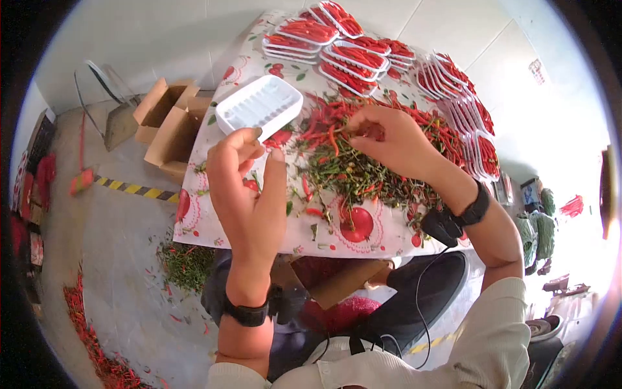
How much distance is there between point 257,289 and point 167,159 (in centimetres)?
65.5

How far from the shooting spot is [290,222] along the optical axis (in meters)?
0.290

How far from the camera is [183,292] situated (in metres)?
0.598

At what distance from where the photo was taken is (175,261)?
0.623 meters

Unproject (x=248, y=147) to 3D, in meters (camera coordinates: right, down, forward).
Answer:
(-0.063, -0.048, 0.188)

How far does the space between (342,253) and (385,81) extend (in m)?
0.446

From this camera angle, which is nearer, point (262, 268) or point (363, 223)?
point (262, 268)

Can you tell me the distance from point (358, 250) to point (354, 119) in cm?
19.7

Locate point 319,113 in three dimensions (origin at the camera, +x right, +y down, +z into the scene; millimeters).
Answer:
(14, -149, 338)

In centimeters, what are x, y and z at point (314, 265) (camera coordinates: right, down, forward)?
(1.4, 25.5, 70.0)

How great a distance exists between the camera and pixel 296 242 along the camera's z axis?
0.927 feet

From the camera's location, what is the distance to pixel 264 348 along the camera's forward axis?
0.750ft

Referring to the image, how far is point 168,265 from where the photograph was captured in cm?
61.3

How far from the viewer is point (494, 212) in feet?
0.555

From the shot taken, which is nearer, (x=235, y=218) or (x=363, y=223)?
(x=235, y=218)

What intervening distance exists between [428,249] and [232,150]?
0.377m

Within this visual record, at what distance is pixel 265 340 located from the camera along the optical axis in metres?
0.226

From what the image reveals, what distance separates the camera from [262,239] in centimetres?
16.5

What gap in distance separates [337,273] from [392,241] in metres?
0.381

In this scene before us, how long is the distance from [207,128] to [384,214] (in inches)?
13.64
